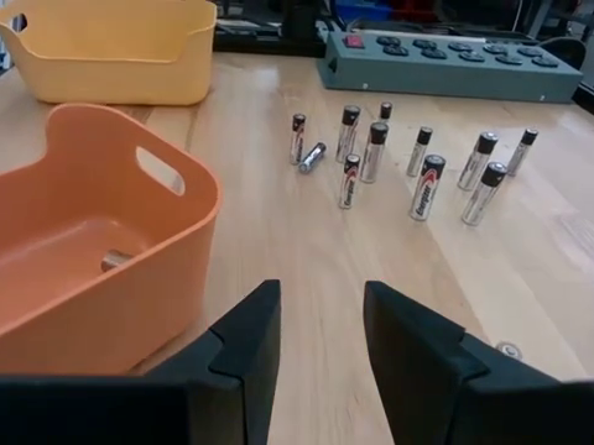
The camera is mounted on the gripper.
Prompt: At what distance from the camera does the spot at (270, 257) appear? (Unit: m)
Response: roughly 0.262 m

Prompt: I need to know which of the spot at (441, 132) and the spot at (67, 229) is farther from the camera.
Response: the spot at (441, 132)

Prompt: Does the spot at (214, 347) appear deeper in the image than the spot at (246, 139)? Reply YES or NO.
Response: NO

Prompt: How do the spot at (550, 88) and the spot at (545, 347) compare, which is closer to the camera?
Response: the spot at (545, 347)

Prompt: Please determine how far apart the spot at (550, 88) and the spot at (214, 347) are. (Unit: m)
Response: roughly 0.600 m

